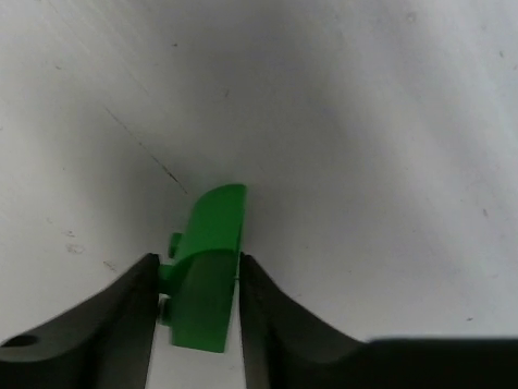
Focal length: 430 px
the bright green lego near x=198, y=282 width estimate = 1.9 cm.
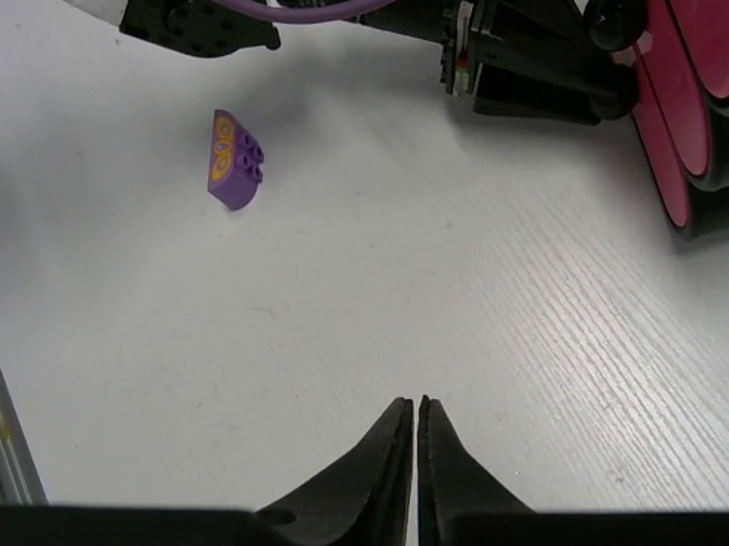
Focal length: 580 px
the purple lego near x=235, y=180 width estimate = 3.6 cm.
